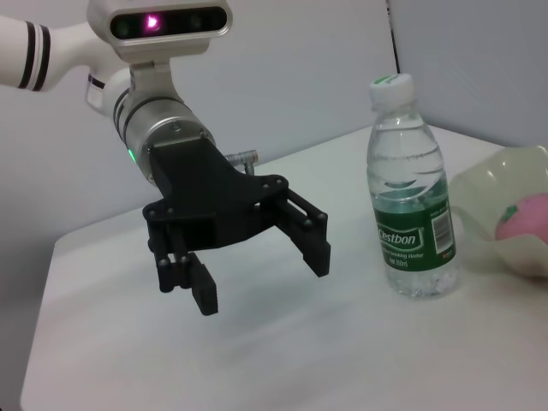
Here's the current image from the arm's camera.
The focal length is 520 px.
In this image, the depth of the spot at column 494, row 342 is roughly 0.367 metres.
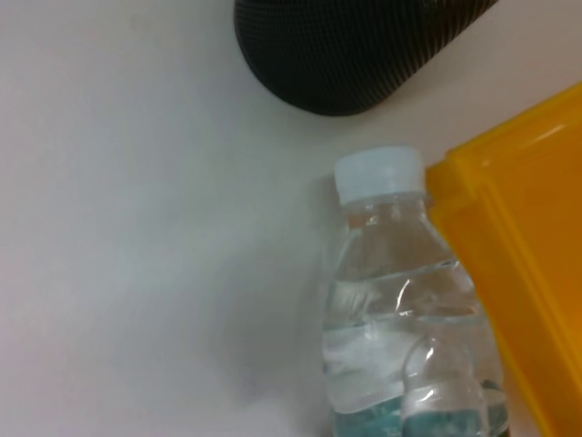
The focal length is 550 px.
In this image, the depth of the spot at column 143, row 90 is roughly 0.215 metres.
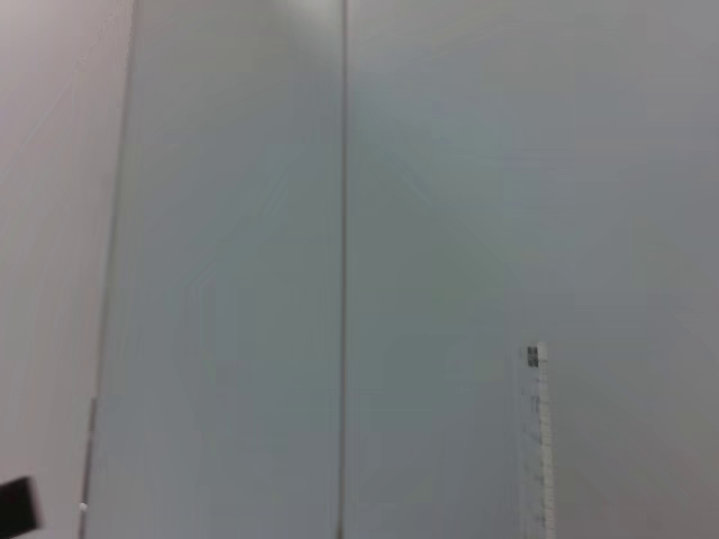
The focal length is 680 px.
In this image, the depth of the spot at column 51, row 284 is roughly 0.792 metres.
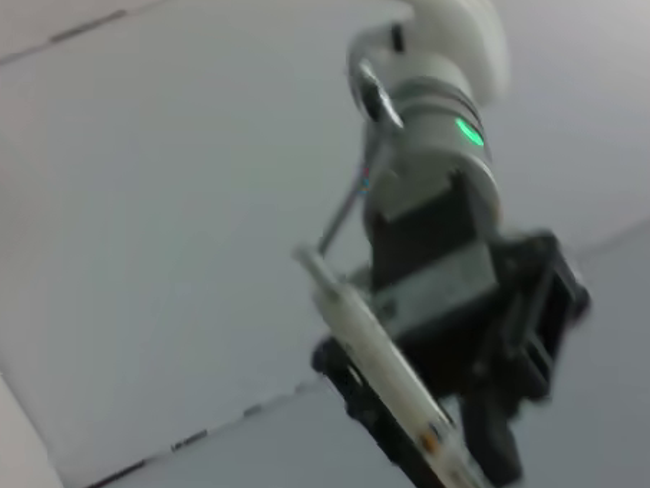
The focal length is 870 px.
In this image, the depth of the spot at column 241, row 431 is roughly 0.896 metres.
